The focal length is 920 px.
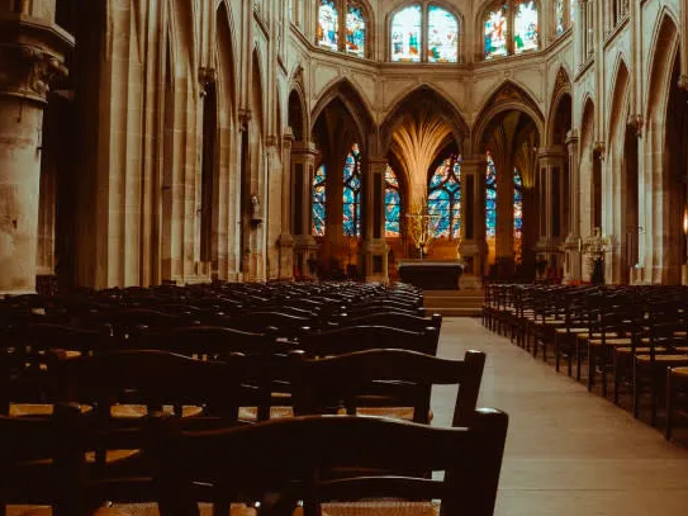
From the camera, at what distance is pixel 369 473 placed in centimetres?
369

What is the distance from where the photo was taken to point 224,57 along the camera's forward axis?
87.3 feet

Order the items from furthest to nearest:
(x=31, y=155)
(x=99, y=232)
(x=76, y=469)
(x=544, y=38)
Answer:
(x=544, y=38) → (x=99, y=232) → (x=31, y=155) → (x=76, y=469)

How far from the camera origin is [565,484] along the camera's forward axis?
18.2ft

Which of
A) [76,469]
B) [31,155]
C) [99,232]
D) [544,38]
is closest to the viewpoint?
[76,469]

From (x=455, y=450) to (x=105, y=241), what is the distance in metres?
14.2

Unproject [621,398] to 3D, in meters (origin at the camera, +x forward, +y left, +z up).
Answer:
(9.42, -2.88, -1.46)

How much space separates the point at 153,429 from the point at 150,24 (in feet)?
52.1

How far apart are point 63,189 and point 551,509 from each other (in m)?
19.4

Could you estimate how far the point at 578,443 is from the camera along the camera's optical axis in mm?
6915

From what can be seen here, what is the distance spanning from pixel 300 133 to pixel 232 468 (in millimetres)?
38718

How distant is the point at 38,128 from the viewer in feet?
38.0

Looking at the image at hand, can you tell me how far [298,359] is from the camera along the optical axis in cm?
290

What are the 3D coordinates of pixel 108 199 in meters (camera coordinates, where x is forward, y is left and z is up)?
(15.53, 3.92, 0.98)

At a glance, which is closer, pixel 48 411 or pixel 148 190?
pixel 48 411

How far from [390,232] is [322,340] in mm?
46087

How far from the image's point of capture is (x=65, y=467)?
1908 mm

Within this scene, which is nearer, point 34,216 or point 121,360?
point 121,360

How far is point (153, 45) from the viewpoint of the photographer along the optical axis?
16.8 metres

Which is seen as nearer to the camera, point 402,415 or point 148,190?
point 402,415

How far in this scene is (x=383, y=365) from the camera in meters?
3.01

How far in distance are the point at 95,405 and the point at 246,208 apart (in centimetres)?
2627

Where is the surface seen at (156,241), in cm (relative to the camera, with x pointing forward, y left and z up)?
(1659, 333, 30)
